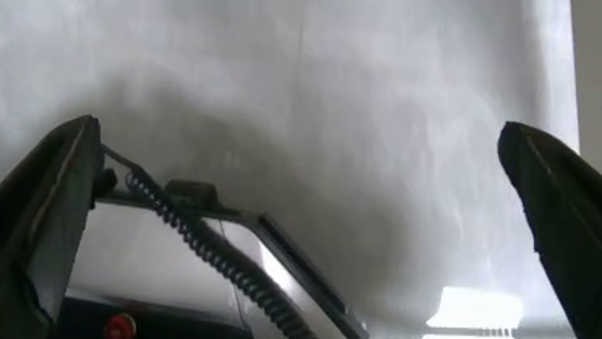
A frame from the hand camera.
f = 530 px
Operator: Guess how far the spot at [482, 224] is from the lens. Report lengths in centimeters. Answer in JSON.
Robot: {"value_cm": 69.8}
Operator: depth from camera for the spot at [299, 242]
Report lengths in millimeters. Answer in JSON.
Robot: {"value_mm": 726}
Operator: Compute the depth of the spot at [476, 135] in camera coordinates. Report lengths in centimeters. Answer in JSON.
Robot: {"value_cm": 68.5}
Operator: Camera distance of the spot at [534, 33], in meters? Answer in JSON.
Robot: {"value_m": 0.661}
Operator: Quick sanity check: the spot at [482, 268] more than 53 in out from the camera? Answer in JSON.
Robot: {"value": false}
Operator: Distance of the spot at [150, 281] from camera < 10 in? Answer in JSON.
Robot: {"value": false}
